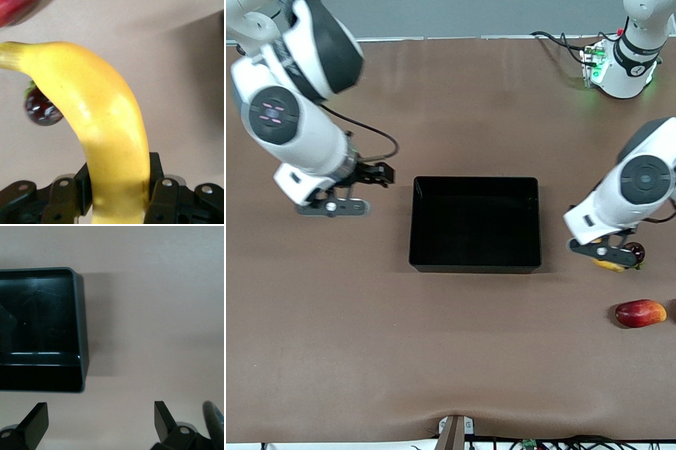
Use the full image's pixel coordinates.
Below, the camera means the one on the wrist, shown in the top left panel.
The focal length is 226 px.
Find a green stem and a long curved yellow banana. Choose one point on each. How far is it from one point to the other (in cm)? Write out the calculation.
Green stem: at (30, 88), depth ≈ 31.4 cm
Long curved yellow banana: at (96, 131), depth ≈ 11.4 cm
Gap in the image plane ≈ 13.1 cm
Depth gap = 31.4 - 11.4 = 20.0 cm
Distance = √(gap in the image plane² + depth gap²) = √(13.1² + 20.0²) = 23.9 cm
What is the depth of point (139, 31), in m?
0.308
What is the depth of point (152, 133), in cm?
35.9
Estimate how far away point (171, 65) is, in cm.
32.1
